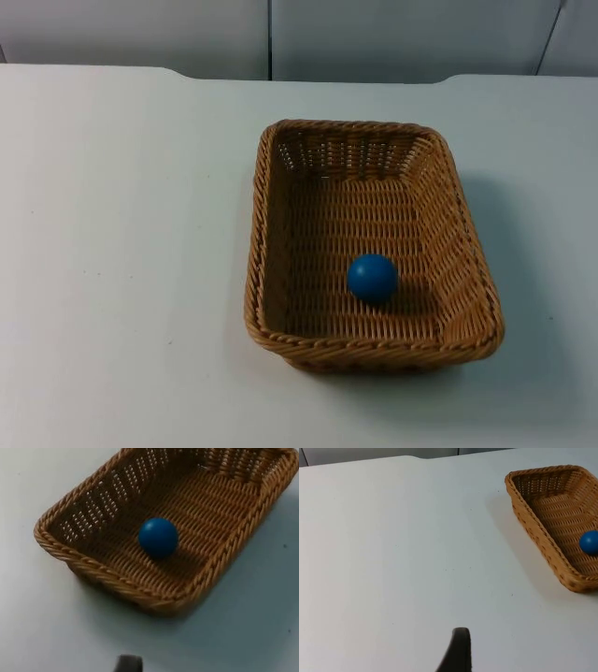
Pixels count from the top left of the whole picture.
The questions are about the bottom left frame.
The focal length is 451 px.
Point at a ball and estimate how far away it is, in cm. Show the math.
Pixel: (158, 537)
Edge pixels: (144, 523), (173, 552)
Size in the image = sqrt((173 - 144)**2 + (552 - 523)**2) = 41 px
True size ~ 4.5 cm
Distance from the camera = focal length * true size / size in the image = 451 * 4.5 / 41 = 49.5 cm
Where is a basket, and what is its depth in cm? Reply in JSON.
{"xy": [110, 576], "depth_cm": 42.3}
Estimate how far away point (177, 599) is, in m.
0.40
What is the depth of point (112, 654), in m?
0.43
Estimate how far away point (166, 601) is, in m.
0.40
